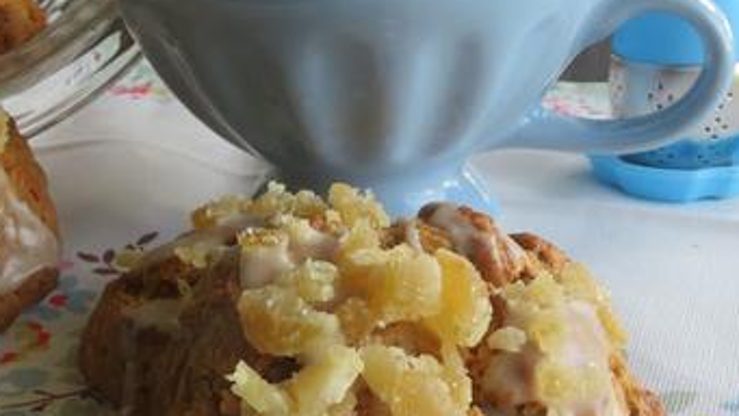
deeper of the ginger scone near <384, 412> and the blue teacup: The blue teacup
